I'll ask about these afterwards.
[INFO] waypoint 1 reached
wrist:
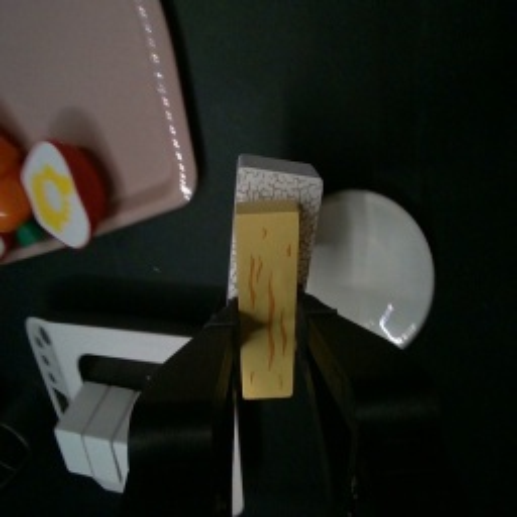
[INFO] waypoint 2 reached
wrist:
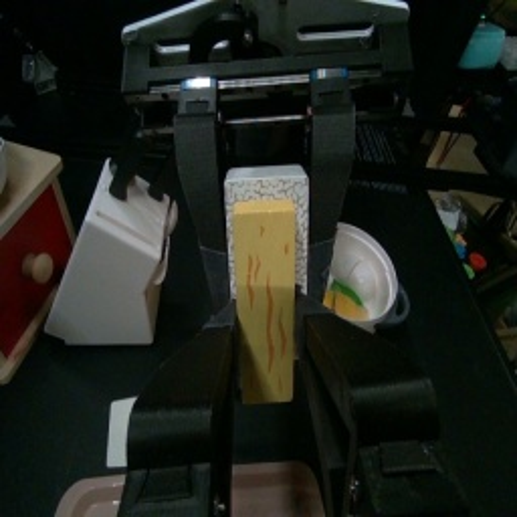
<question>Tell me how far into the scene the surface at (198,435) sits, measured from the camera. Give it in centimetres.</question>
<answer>~7.0 centimeters.</answer>
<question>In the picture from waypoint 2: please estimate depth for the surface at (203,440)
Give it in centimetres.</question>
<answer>~7.0 centimeters.</answer>
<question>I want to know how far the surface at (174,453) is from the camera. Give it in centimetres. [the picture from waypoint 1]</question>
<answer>~7.0 centimeters.</answer>
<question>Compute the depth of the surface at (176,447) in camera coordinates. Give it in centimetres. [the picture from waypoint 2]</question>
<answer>~7.0 centimeters.</answer>
